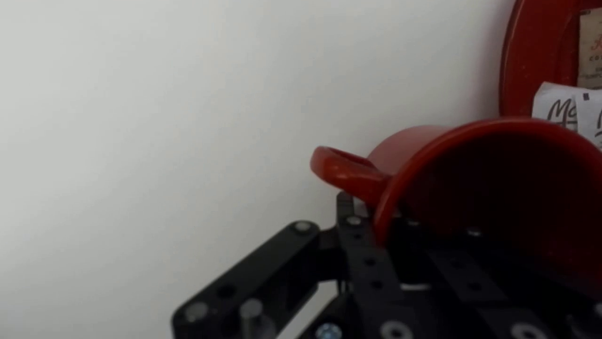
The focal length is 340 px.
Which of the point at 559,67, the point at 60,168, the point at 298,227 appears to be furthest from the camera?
the point at 60,168

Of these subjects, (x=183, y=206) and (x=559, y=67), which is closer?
(x=559, y=67)

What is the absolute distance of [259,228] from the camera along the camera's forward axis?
259mm

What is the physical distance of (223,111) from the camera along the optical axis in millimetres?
241

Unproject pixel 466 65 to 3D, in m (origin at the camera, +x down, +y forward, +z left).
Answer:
(-0.068, 0.225, -0.108)

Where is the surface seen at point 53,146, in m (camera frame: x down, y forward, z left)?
(-0.018, 0.255, 0.182)

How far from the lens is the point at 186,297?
0.278m

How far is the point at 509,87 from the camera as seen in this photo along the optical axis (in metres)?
0.202

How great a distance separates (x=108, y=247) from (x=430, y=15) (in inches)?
11.30

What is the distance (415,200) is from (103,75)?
225 millimetres

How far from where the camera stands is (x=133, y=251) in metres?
0.271

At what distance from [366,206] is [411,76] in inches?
4.70

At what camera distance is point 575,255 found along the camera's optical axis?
15.1 centimetres

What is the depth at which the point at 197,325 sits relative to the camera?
0.263 feet

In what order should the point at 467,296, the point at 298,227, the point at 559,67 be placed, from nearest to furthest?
the point at 467,296 < the point at 298,227 < the point at 559,67

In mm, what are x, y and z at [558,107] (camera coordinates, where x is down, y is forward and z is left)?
(-38, 207, -155)

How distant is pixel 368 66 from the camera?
228 mm

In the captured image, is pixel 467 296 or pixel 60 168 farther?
pixel 60 168

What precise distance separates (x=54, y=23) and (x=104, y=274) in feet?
0.620

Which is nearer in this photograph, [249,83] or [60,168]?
[249,83]

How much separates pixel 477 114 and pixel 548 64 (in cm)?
4.6

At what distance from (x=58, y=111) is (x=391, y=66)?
0.236m

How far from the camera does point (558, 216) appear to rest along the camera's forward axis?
155 mm
